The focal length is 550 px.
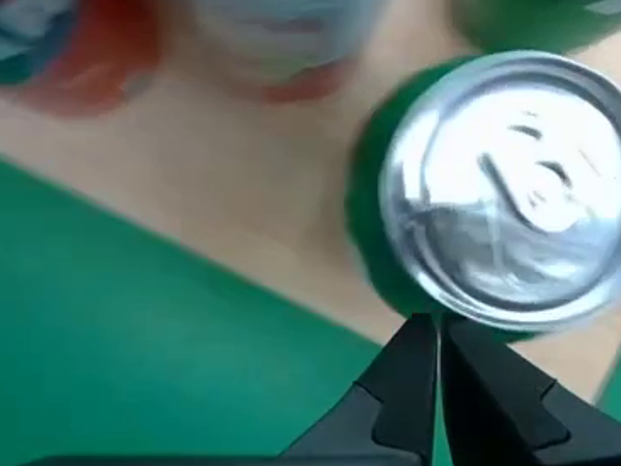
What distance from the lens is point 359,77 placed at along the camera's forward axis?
0.220 m

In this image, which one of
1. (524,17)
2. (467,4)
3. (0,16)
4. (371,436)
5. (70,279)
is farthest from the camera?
(70,279)

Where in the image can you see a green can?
(516, 216)

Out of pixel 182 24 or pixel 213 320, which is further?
pixel 213 320

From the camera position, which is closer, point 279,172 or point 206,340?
point 279,172

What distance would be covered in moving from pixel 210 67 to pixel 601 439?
196 mm

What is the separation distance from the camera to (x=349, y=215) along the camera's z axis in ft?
0.729

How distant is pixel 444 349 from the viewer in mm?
89

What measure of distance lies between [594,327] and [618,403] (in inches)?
3.10

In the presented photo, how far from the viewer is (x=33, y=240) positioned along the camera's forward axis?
26.1 cm

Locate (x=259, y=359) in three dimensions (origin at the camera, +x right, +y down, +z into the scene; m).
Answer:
(-0.023, 0.060, 0.268)

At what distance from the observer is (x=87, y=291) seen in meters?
0.264

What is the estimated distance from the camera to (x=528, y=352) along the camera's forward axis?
22.8 centimetres

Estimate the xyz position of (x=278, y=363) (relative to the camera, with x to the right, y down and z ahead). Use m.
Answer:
(-0.014, 0.062, 0.269)

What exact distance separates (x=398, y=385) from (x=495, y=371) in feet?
0.048

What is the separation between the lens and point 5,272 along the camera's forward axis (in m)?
0.262

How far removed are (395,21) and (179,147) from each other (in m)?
0.097

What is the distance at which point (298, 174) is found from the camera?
221 millimetres
